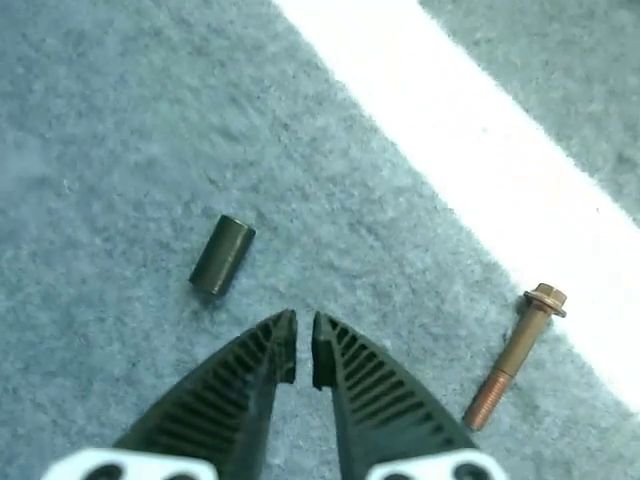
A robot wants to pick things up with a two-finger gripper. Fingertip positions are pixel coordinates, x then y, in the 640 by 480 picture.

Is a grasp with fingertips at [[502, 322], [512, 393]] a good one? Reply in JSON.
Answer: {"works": false, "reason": "slips"}

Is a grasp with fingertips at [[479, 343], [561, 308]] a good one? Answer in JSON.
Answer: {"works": false, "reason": "slips"}

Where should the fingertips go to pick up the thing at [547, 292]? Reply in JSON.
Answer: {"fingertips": [[478, 337], [535, 378]]}

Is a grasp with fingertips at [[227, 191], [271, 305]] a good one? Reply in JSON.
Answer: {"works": false, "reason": "slips"}

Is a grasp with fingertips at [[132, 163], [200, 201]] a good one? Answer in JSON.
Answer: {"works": false, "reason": "misses"}

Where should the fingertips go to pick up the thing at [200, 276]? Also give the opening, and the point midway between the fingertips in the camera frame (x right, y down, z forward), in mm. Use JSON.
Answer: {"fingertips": [[187, 238], [263, 274]], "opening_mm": 40, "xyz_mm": [-50, 8, 212]}

